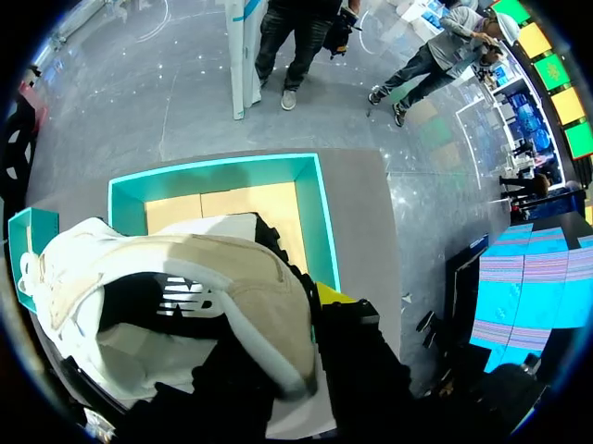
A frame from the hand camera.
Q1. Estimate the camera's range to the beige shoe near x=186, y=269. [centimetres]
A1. 7.0 centimetres

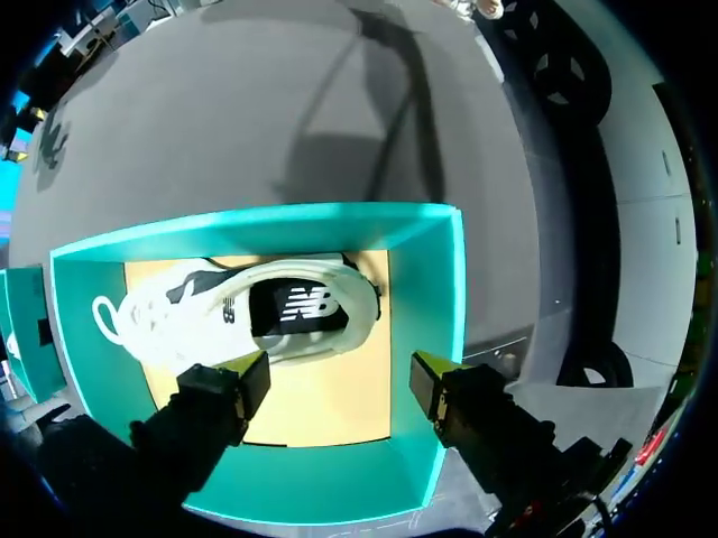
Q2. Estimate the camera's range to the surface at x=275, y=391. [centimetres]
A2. 25.3 centimetres

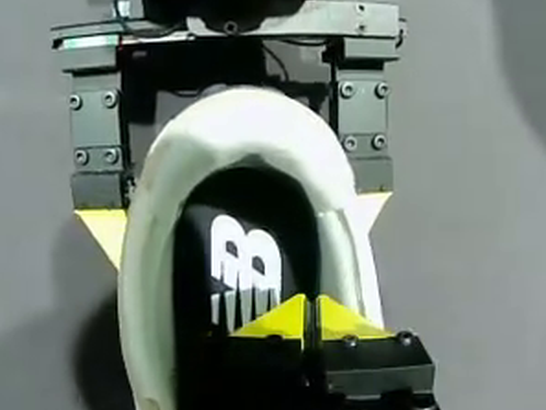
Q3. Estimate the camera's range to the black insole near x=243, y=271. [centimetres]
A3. 15.3 centimetres

